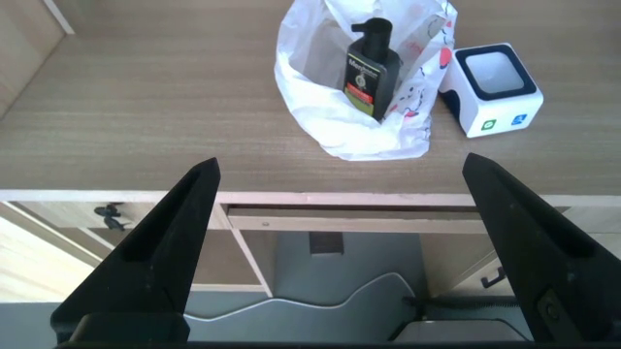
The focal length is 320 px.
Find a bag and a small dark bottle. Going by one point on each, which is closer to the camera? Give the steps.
Bag: pixel (315, 35), depth ≈ 48.5 cm
Small dark bottle: pixel (374, 62), depth ≈ 37.3 cm
Comparison: 37.3 < 48.5
Closer to the camera: small dark bottle
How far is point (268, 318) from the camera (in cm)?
98.5
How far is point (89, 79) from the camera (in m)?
0.497
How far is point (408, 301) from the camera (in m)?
1.001
